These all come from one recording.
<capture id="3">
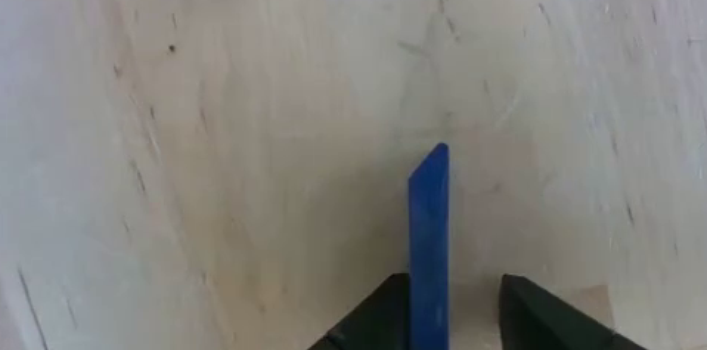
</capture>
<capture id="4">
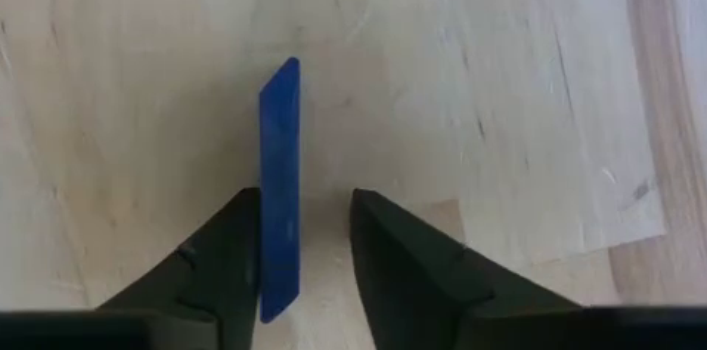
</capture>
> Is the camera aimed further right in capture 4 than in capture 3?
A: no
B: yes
B
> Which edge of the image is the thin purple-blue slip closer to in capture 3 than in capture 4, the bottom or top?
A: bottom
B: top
A
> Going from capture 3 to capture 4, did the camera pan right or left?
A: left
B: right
B
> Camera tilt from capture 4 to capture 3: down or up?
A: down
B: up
B
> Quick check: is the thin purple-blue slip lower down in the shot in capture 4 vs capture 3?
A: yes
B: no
B
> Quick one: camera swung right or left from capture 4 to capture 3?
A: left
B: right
A
